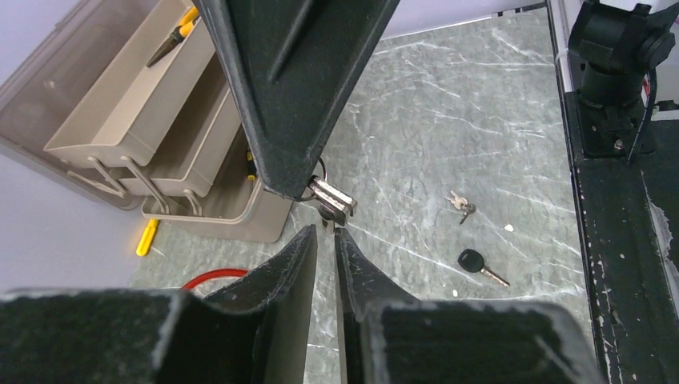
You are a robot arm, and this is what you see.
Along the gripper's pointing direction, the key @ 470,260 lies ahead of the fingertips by 0.124 m.
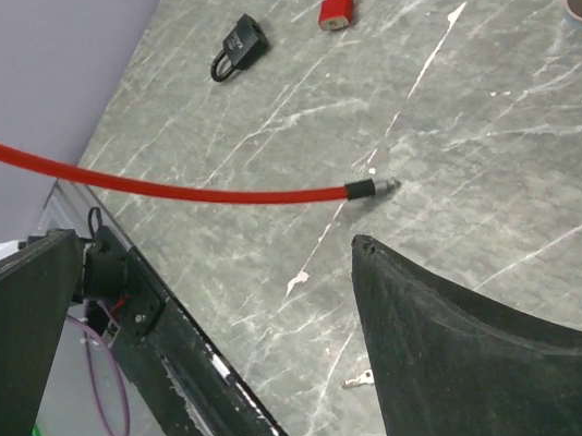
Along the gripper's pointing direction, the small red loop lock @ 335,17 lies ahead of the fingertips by 0.382 m.
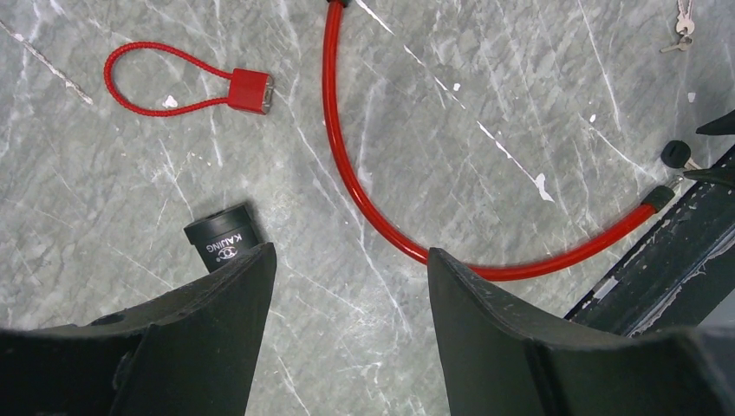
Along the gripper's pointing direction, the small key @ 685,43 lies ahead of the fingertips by 0.279 m.
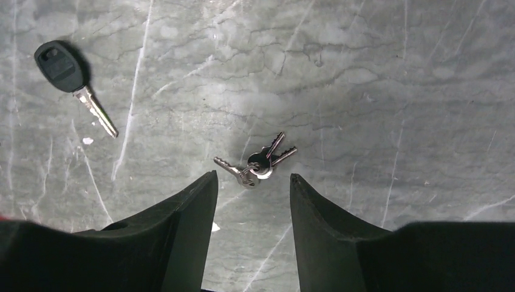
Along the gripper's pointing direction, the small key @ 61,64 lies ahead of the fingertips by 0.053 m.
